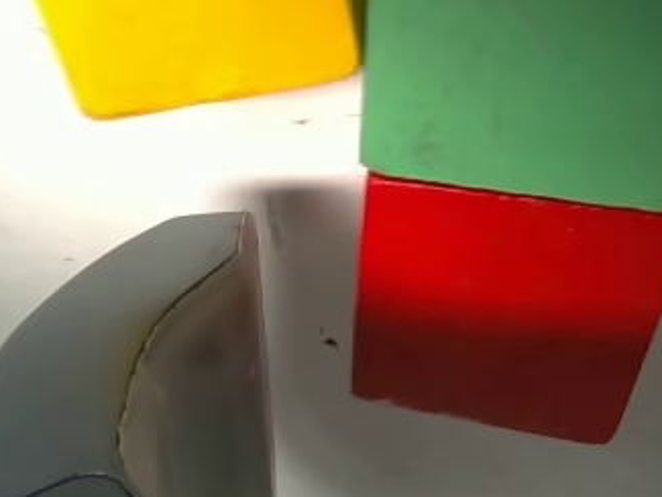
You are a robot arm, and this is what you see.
**For this image, determine the depth of the surface at (x=481, y=161). A rough figure will do. Answer in a sentence.**
I'd estimate 10 centimetres.

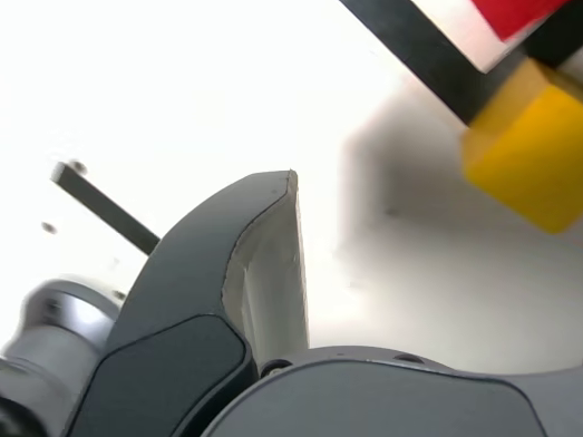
**For this image, determine the depth of the surface at (x=527, y=146). A rough figure will do. Answer in a sentence.**
I'd estimate 14 centimetres.

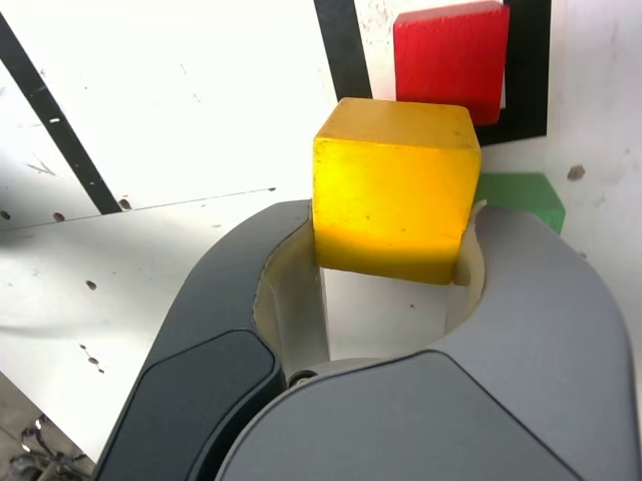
**For this image, determine the depth of the surface at (x=603, y=271). A rough figure will do. Answer in a sentence.**
I'd estimate 22 centimetres.

